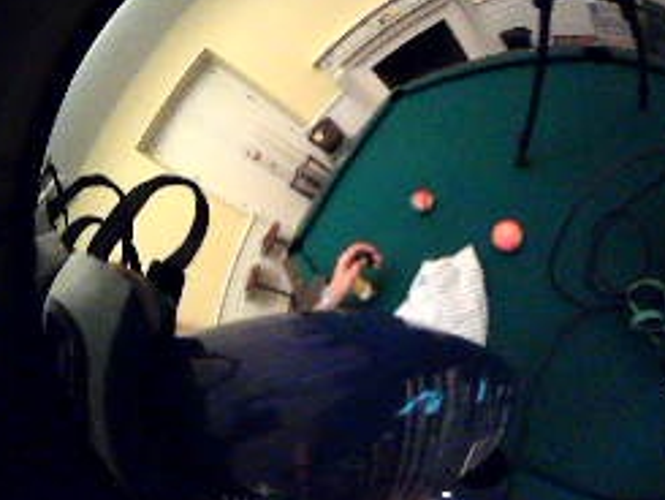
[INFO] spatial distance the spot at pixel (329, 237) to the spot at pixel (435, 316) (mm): 630
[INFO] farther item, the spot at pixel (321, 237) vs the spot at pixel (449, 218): spot at pixel (321, 237)
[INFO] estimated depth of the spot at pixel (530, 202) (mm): 286
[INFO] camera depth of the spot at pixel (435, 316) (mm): 341
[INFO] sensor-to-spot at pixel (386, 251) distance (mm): 593
